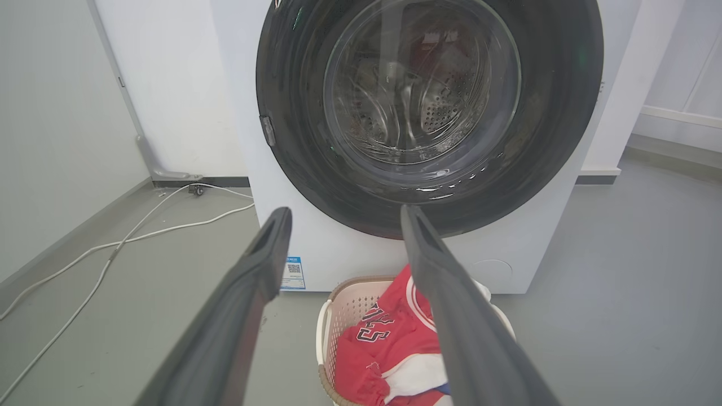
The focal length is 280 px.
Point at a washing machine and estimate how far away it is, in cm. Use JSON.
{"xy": [417, 102], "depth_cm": 48.7}
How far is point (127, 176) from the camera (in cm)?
106.1
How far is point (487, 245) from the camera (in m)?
0.581
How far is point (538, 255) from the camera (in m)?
0.593
